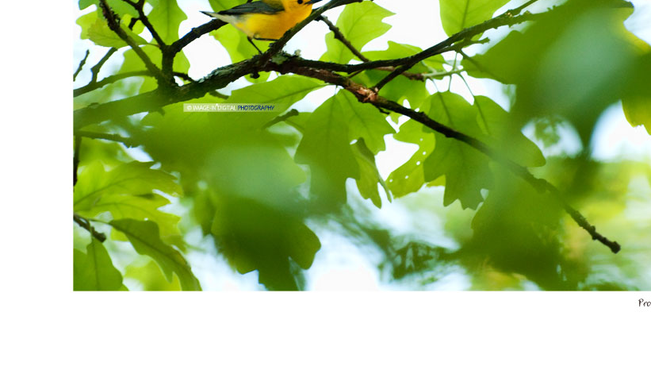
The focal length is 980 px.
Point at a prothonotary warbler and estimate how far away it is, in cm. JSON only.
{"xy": [266, 17], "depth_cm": 105.0}
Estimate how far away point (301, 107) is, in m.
1.055
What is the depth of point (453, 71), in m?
1.029
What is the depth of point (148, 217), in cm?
107.2
